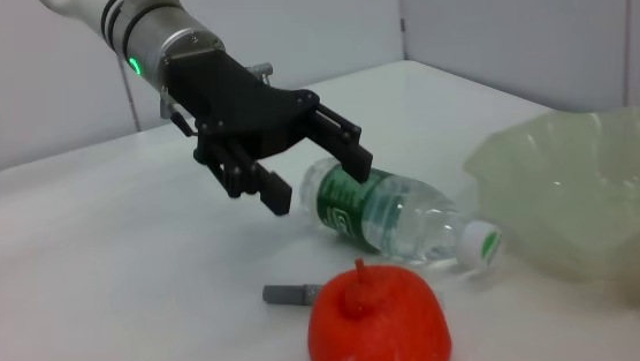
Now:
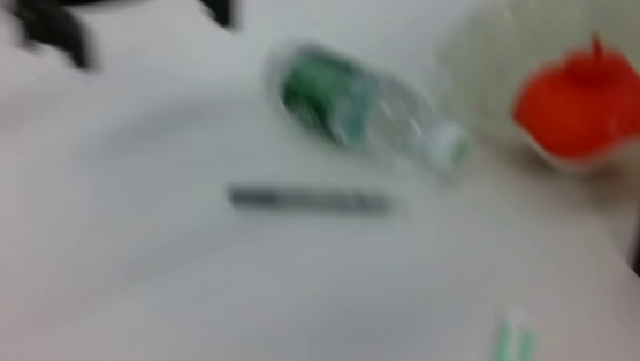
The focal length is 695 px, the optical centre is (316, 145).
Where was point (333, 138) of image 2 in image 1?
[366, 249]
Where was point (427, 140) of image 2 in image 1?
[458, 241]
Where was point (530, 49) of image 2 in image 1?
[552, 170]
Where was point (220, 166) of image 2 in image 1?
[257, 273]
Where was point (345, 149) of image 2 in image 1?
[379, 257]
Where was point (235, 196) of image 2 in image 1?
[271, 298]
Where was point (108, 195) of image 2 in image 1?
[148, 298]
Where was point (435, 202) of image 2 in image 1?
[468, 301]
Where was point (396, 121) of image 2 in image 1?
[427, 222]
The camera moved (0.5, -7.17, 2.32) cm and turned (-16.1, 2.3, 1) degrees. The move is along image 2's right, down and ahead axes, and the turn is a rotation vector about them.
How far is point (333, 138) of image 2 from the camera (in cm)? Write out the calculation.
In image 1: (366, 249)
Lens distortion: small
Corrected for the turn = (366, 249) rotated by (16.1, -2.3, -1) degrees = (338, 52)
Disparity in y = 52 - 138 = -86 px
Pixels from centre = 52 - 145 = -93 px
Depth = (focal length * move down - pixels from centre * move ahead) / disparity = (695 * (-7.17) - (-93) * 2.32) / (-86) = (-4983.15 - (-215.76)) / (-86) = -4767.39 / (-86) = 55.4 cm
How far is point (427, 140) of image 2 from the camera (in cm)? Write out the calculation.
In image 1: (458, 241)
Lens distortion: small
Corrected for the turn = (458, 241) rotated by (16.1, -2.3, -1) degrees = (429, 42)
Disparity in y = 42 - 140 = -98 px
Pixels from centre = 42 - 145 = -103 px
Depth = (focal length * move down - pixels from centre * move ahead) / disparity = (695 * (-7.17) - (-103) * 2.32) / (-98) = (-4983.15 - (-238.96)) / (-98) = -4744.19 / (-98) = 48.4 cm
